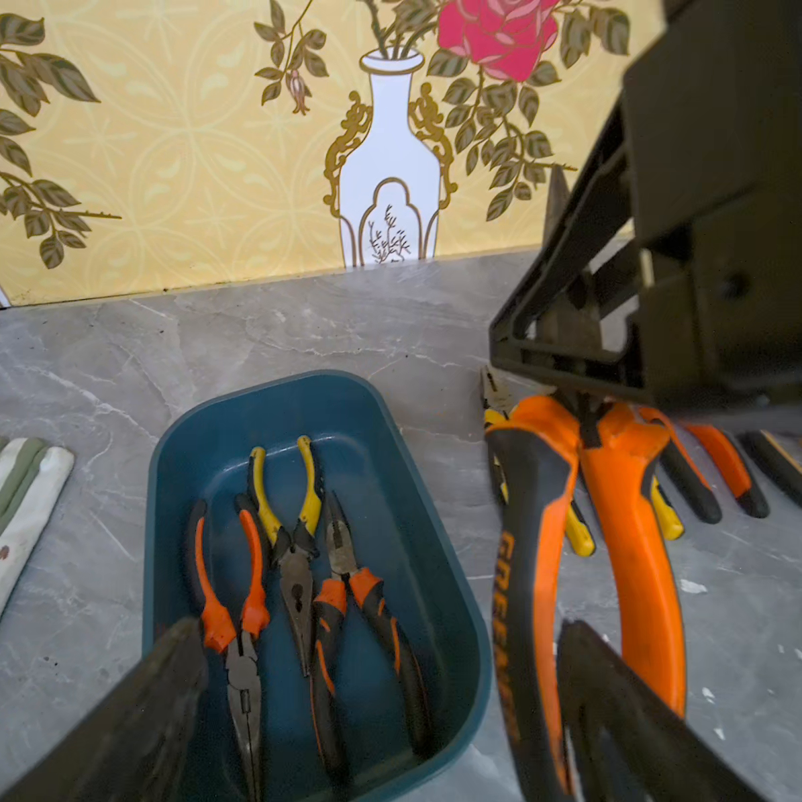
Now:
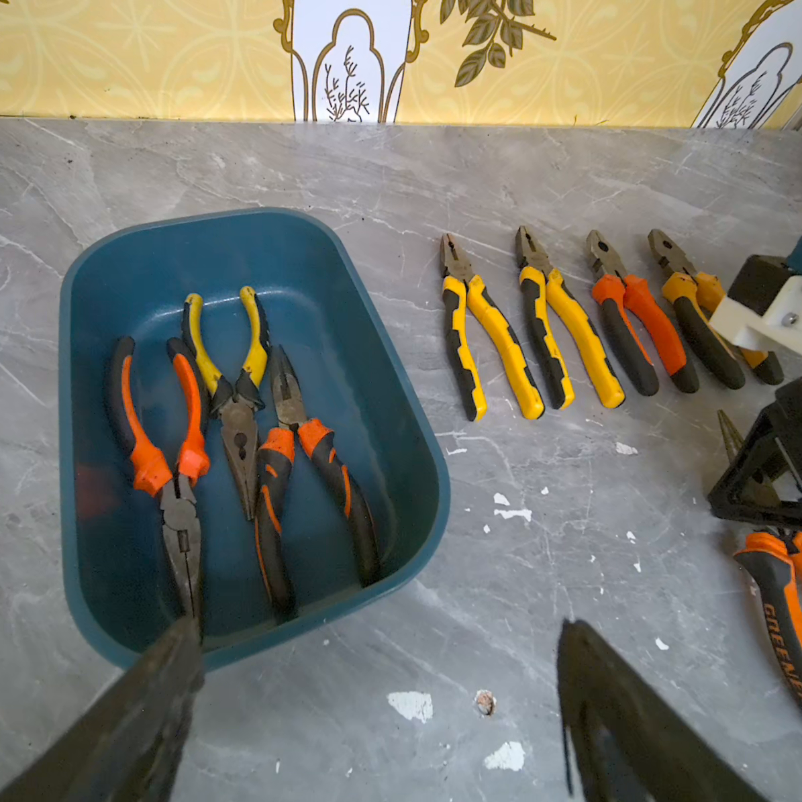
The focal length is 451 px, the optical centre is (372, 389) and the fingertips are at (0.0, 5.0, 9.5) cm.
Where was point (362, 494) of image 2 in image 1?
[410, 648]
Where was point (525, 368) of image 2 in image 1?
[572, 501]
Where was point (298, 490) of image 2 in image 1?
[350, 644]
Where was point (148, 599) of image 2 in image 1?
[213, 763]
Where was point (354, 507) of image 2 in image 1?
[403, 664]
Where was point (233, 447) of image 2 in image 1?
[290, 600]
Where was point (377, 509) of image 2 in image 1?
[426, 662]
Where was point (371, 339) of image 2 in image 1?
[408, 484]
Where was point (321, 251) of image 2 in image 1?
[363, 400]
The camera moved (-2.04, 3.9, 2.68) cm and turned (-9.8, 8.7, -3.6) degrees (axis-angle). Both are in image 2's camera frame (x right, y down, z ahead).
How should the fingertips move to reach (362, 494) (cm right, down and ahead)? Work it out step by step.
Same point in image 1: (410, 648)
Lens distortion: small, but non-square pixels can throw off triangulation
Estimated depth ≈ 25.4 cm
Right of the camera ≈ -0.6 cm
Down from the camera ≈ 5.5 cm
From the fingertips = (right, down, depth) − fingertips = (-0.6, 5.5, 25.4) − (0.0, 5.0, 9.5) = (-0.6, 0.5, 15.9) cm
Between the fingers? no
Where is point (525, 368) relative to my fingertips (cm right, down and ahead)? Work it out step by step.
Same point in image 1: (572, 501)
Lens distortion: small, but non-square pixels can throw off triangulation
Estimated depth ≈ 31.6 cm
Right of the camera = (x − centre x) × depth / focal length = (525 − 372) × 31.6 / 451 = 10.7 cm
Down from the camera = (y − centre y) × depth / focal length = (368 − 389) × 31.6 / 451 = -1.5 cm
From the fingertips = (right, down, depth) − fingertips = (10.7, -1.5, 31.6) − (0.0, 5.0, 9.5) = (10.7, -6.5, 22.1) cm
Between the fingers? no
